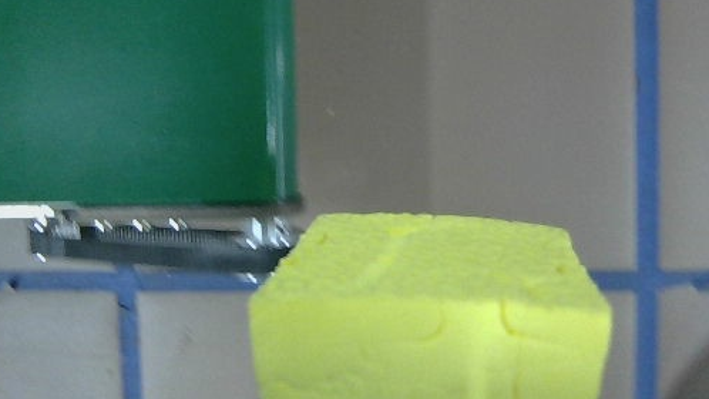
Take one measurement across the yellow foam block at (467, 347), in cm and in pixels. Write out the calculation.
Real size ≈ 6.0 cm
Edge pixels: (252, 347), (608, 347)
Size in the image = 608 - 252 = 356 px
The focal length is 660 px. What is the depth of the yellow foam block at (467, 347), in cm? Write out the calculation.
Distance from the camera = focal length × real size / size in the image = 660 × 6.0 / 356 = 11.1 cm
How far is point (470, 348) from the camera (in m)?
0.11
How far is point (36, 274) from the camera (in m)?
0.32
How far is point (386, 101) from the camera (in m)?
0.30
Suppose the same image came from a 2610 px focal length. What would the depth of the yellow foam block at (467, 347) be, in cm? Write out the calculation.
Distance from the camera = focal length × real size / size in the image = 2610 × 6.0 / 356 = 44.0 cm
